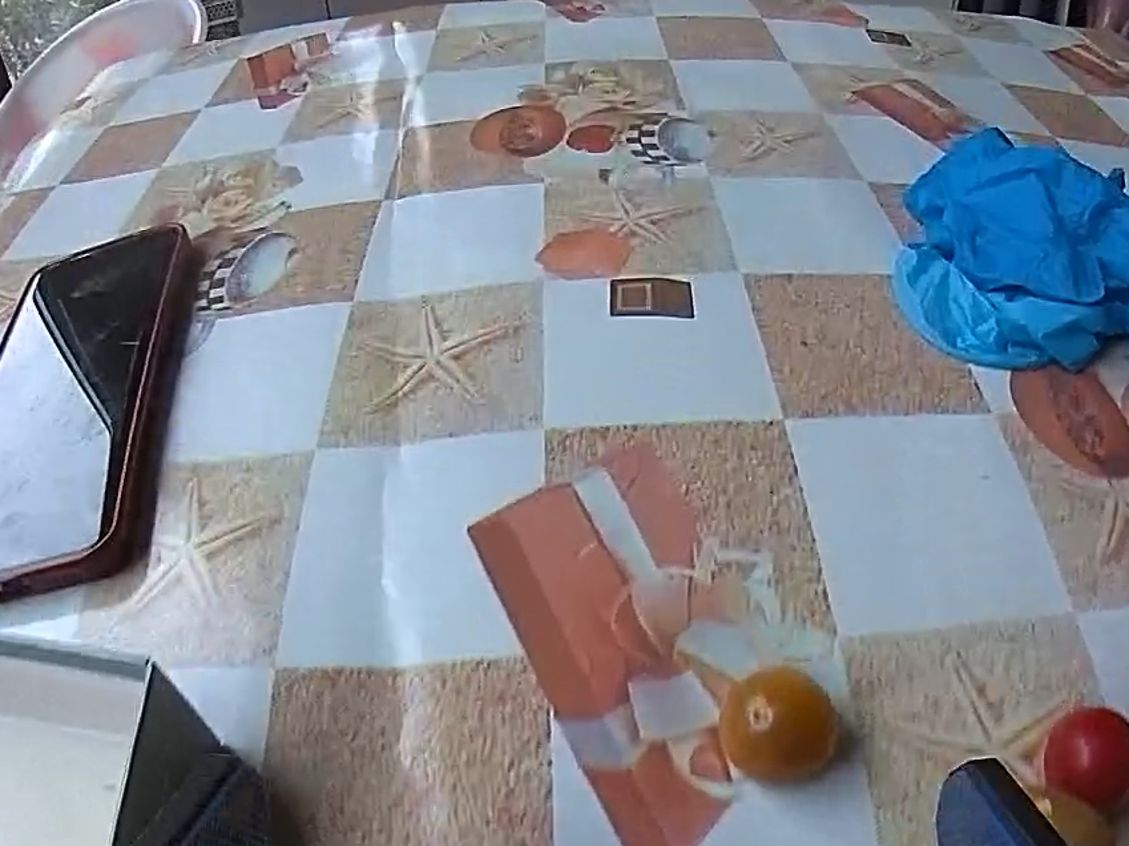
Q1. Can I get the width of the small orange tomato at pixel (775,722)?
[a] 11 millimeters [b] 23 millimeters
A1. b

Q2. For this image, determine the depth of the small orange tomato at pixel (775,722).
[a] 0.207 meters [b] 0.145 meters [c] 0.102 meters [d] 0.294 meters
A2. b

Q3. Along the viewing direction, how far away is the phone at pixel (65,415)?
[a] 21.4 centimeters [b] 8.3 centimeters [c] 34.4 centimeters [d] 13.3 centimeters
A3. a

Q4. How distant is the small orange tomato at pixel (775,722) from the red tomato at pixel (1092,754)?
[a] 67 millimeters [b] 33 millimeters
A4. a

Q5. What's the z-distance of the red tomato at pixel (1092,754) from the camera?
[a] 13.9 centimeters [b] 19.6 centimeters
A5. a

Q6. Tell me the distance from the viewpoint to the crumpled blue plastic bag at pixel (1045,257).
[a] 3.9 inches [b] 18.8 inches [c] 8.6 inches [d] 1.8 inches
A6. c

